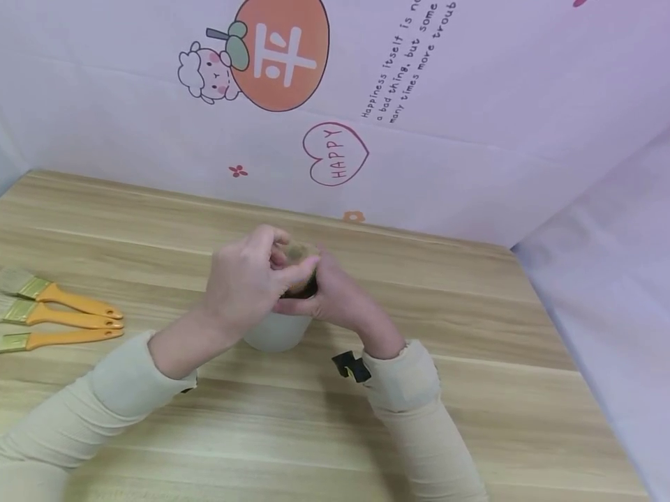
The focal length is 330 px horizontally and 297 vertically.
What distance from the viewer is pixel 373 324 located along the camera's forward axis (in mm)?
332

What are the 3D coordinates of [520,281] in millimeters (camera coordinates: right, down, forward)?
(359, 66, 714)

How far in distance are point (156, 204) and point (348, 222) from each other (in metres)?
0.381

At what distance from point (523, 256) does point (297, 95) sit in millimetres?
627

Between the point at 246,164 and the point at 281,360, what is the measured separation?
0.370 m

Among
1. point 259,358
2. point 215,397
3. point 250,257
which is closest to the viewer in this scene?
point 250,257

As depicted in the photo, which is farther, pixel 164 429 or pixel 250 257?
pixel 164 429

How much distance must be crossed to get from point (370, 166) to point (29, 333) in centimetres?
56.4

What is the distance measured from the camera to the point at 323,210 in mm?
688

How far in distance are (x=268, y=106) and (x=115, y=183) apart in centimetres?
34.3

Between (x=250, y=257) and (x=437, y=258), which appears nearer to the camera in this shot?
(x=250, y=257)

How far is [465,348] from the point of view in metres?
0.579

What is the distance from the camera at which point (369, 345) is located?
336mm

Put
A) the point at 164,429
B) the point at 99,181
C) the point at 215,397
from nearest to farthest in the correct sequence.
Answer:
1. the point at 164,429
2. the point at 215,397
3. the point at 99,181

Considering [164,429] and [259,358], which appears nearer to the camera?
[164,429]

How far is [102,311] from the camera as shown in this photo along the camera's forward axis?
0.413 metres

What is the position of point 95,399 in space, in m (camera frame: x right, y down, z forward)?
(-0.187, 0.130, 0.236)

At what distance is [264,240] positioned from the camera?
0.270 meters

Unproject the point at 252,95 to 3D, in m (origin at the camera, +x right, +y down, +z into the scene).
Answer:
(-0.116, -0.246, 0.457)

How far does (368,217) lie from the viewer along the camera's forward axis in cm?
70.2

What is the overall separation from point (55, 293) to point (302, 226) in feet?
1.397

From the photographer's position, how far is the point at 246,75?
43.3 centimetres

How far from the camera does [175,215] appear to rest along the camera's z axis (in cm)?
57.3
